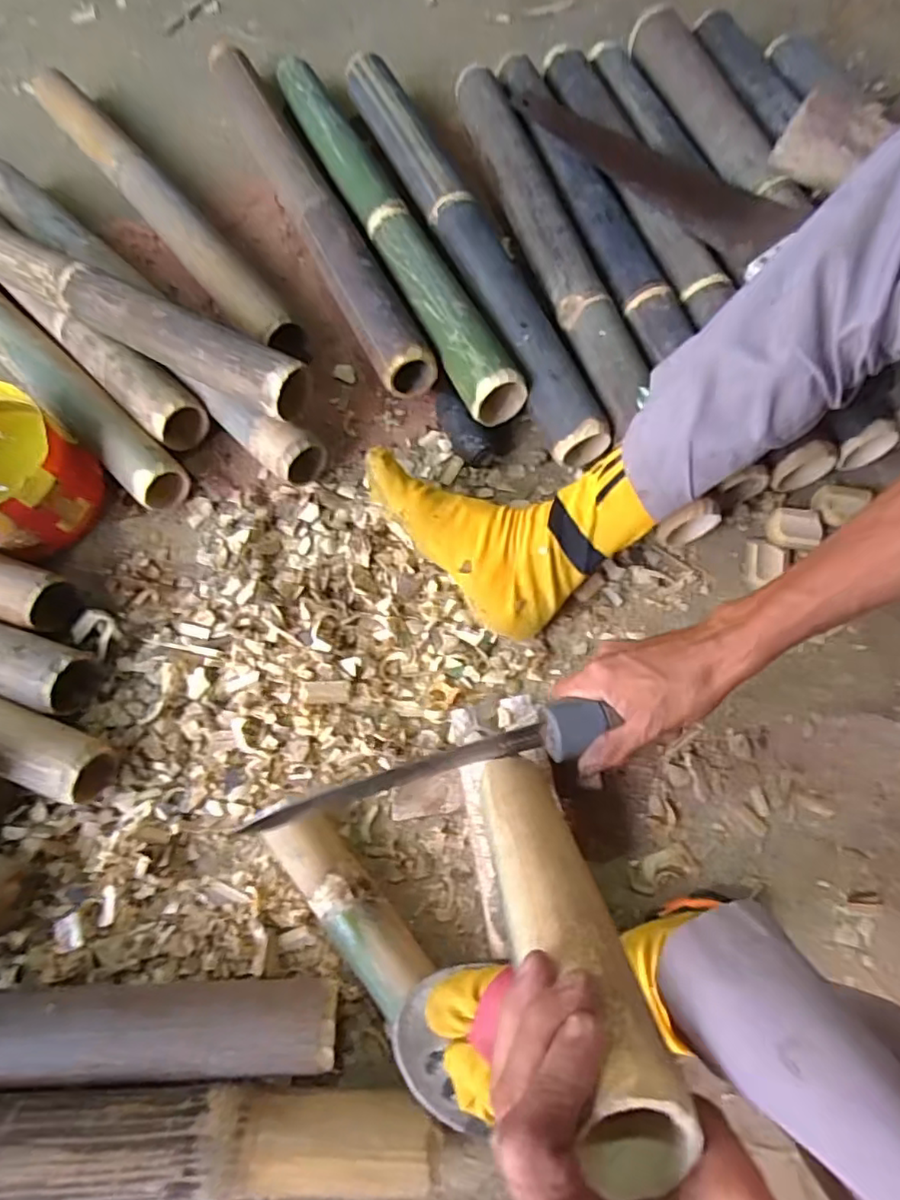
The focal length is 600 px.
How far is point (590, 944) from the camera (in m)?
0.280
